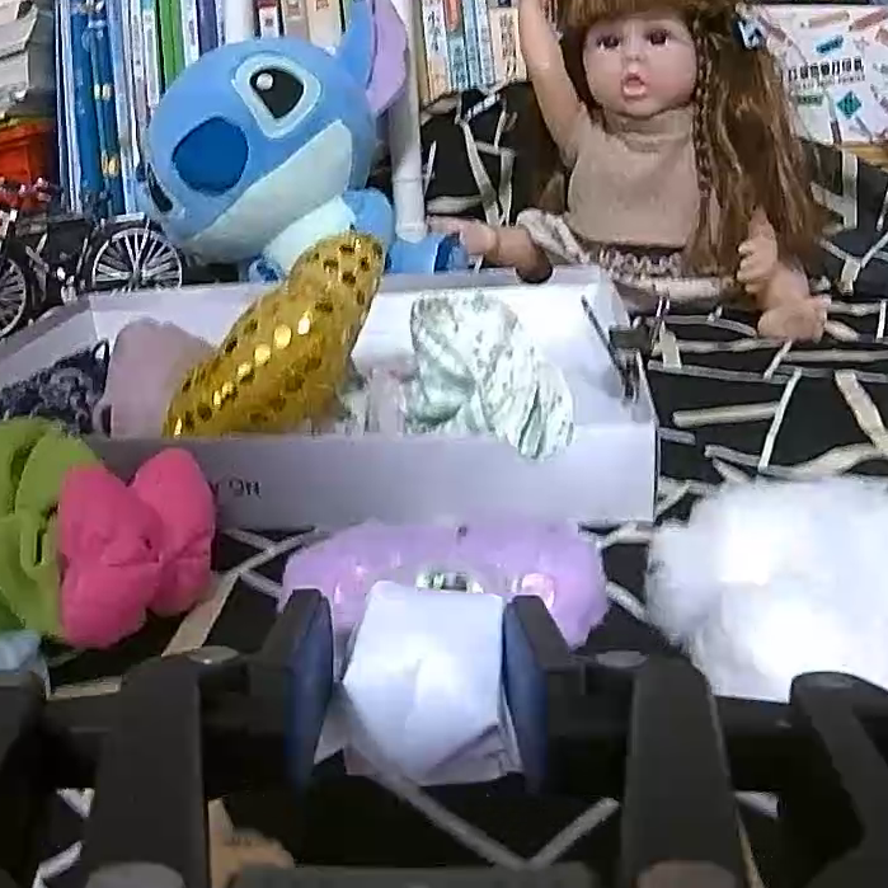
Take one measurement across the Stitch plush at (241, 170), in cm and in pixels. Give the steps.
True span ≈ 13.8 cm
Edge pixels: (148, 196), (378, 134)
Span in the image = sqrt((378 - 148)^2 + (196 - 134)^2) = 238 px
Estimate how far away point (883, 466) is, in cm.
31.8
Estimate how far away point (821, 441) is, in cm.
34.2
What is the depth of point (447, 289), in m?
0.502
